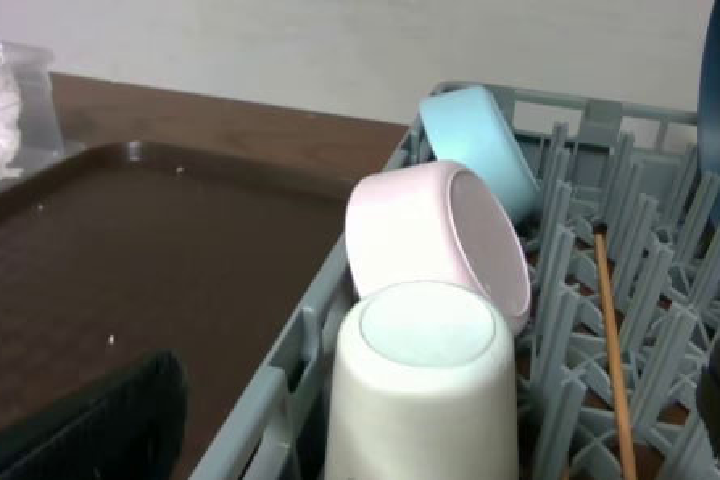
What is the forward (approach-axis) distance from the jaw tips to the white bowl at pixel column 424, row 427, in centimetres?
3.4 centimetres
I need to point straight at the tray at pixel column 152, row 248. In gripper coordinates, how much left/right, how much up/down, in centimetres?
Left by 21.4 centimetres / down by 12.6 centimetres
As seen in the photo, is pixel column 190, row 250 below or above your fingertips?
Above
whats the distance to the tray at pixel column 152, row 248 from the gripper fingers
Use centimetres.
36.3 centimetres
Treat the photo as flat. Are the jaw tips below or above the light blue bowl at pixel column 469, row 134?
Below
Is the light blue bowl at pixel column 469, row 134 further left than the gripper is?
No
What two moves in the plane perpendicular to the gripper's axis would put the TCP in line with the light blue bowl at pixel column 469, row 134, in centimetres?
Right by 2.0 centimetres / down by 3.2 centimetres
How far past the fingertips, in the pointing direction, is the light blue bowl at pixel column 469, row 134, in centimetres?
25.2 centimetres
